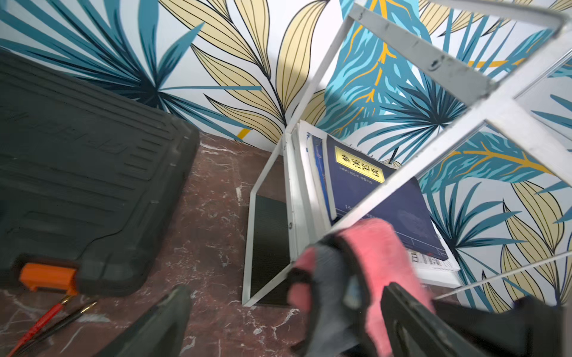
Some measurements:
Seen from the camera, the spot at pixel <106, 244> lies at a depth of 20.7 centimetres.
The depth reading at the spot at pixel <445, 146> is 10.3 centimetres.
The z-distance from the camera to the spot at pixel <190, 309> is 9.3 centimetres.
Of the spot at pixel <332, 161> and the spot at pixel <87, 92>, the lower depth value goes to the spot at pixel <332, 161>.
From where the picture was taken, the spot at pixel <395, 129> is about 64.6 centimetres away.
